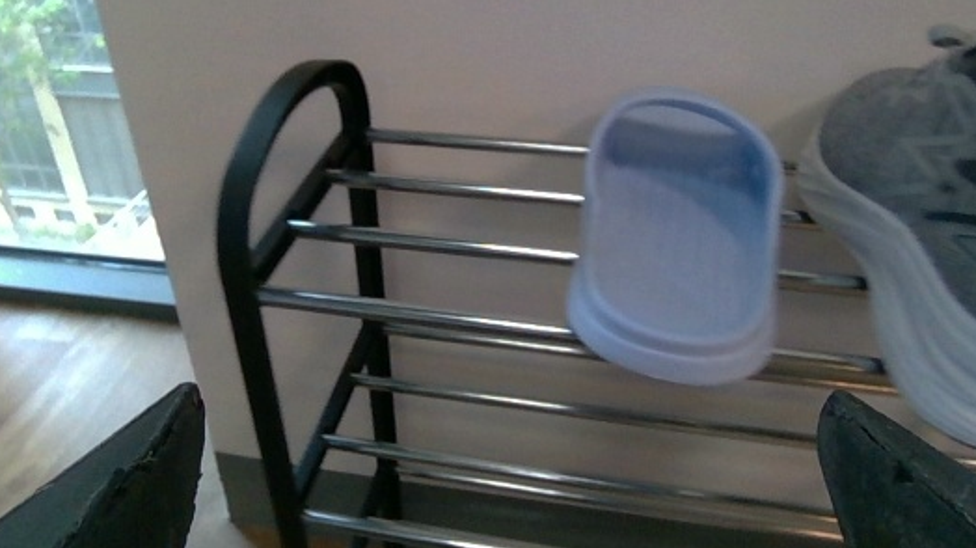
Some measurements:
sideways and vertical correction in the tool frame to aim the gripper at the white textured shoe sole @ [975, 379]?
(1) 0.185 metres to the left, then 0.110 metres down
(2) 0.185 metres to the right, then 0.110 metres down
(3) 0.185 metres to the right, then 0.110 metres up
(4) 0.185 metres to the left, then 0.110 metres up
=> 2
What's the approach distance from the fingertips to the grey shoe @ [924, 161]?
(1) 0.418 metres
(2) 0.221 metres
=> 2
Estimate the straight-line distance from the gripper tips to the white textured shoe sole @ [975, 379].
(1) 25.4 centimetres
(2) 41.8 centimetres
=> 1
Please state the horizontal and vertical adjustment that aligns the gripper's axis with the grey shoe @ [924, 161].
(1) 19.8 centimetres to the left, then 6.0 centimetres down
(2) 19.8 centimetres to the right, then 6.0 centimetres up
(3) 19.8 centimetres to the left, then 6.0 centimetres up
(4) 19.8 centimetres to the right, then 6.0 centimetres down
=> 4
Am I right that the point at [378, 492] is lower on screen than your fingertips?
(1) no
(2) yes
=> 2
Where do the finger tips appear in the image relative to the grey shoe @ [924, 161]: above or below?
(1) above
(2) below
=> 2
